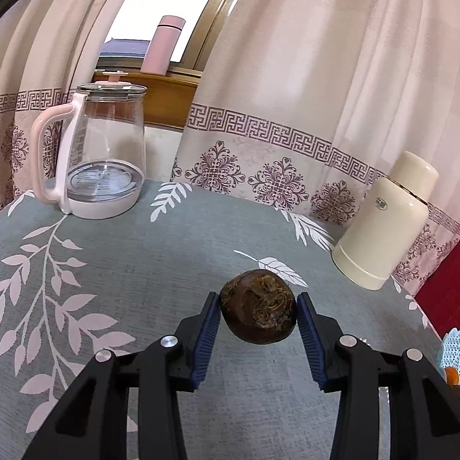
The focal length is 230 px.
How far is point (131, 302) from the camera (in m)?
0.192
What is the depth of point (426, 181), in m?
0.286
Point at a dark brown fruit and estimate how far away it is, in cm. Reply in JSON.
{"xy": [258, 304], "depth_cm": 11.0}
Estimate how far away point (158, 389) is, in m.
0.051
